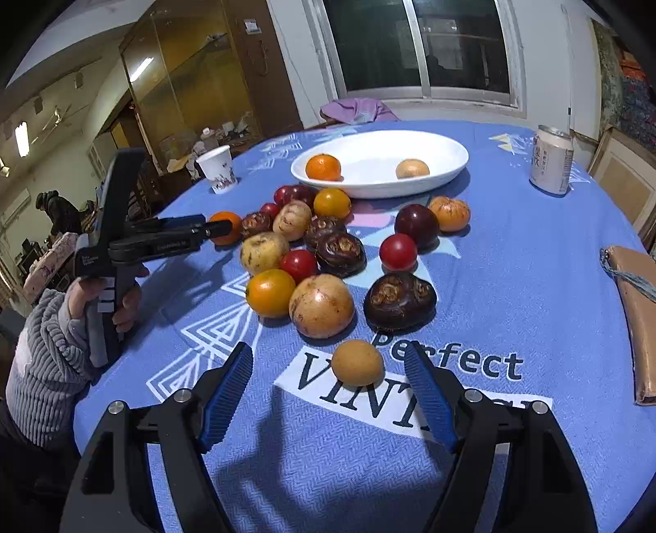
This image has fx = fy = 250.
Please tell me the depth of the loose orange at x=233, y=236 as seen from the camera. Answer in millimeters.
277
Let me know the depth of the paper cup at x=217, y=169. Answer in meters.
0.416
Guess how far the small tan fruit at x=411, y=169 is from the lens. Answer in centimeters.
26.1
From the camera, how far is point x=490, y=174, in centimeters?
29.3
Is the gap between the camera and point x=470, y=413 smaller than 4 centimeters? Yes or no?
No
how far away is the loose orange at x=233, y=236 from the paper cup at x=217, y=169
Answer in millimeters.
236
